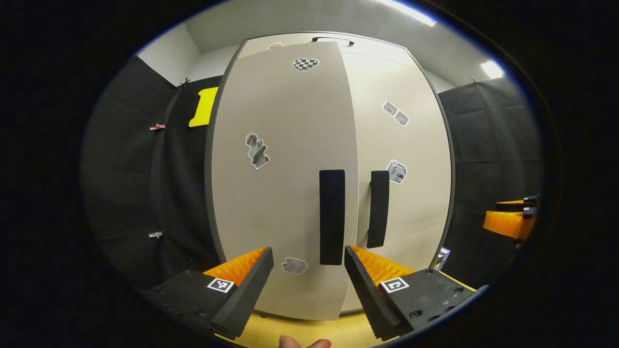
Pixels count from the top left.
1. Who's closer to the camera, the spot at <199, 197> or the spot at <239, 272>?
The spot at <239, 272>.
2. How far from the spot at <222, 119> is the spot at <246, 164>? [cm] A rough figure will do.
11 centimeters.
3. Order the spot at <293, 127> and the spot at <230, 273> by distance to the camera: which is closest?
The spot at <230, 273>.
